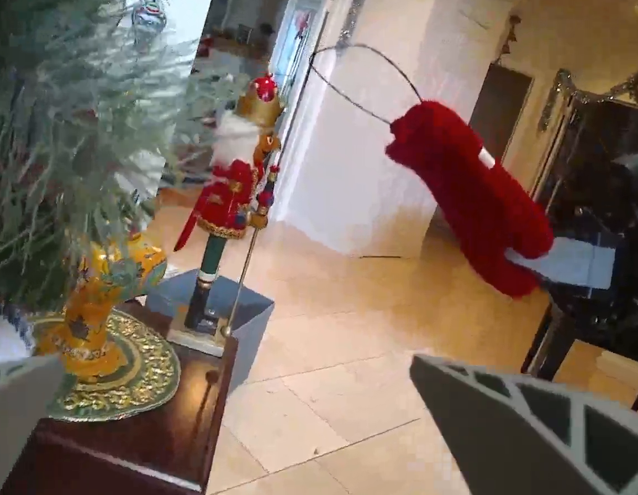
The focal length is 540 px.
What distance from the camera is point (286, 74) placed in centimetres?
412.3

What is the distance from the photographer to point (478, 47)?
4.267 metres

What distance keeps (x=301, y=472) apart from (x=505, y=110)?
4765mm

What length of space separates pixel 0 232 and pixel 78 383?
1.313 feet

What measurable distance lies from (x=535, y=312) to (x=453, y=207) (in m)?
4.557

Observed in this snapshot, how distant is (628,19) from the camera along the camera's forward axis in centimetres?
465.5

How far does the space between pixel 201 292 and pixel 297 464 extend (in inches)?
44.52

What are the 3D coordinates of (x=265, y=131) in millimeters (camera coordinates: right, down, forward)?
(-62, -144, 665)

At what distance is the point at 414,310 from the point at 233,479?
2194mm

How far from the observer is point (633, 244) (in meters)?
0.341

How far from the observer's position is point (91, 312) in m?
0.561

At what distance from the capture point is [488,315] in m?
3.973

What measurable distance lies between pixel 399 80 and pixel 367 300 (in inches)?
63.01

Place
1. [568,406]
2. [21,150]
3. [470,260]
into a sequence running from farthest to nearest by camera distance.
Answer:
[470,260] → [21,150] → [568,406]

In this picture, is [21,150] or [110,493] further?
[110,493]

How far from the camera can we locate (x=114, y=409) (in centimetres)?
53.3

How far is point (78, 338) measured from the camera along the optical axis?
0.573 metres

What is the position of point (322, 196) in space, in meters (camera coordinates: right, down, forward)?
(0.054, -0.390, 4.209)

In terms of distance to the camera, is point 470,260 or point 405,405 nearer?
point 470,260

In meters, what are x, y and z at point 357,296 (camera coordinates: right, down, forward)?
(0.258, 0.308, 3.401)

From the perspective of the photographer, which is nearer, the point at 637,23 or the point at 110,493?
the point at 110,493

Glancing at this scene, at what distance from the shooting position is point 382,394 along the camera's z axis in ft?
7.558

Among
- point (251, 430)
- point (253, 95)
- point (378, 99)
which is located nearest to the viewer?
point (253, 95)
